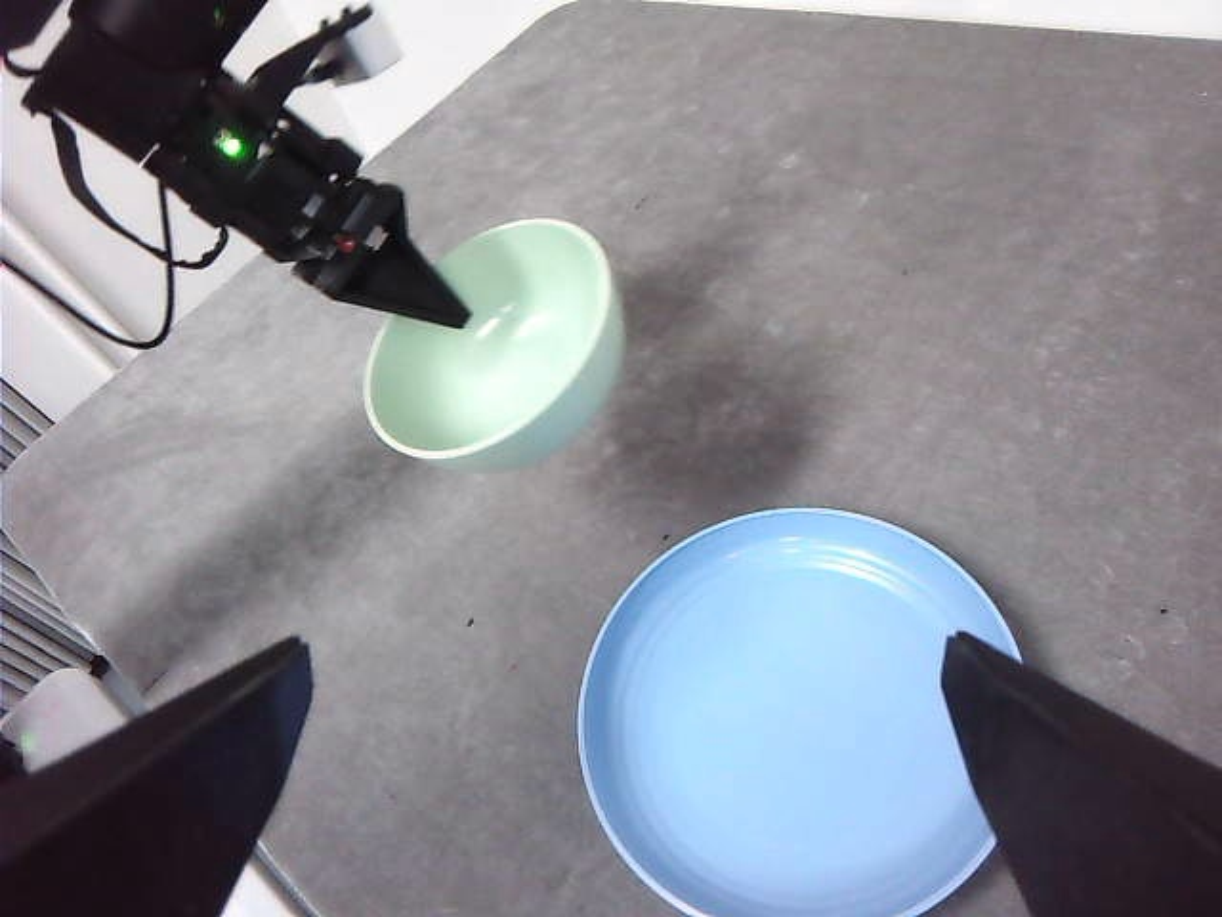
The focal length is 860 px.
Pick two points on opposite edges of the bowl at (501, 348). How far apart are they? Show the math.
Physical size ≈ 13.7 cm
Opposite edges: (401, 453), (604, 250)
Size in pixels = sqrt((604 - 401)^2 + (453 - 250)^2) = 287 px
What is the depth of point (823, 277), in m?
0.580
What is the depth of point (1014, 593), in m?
0.412
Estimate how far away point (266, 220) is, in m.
0.387
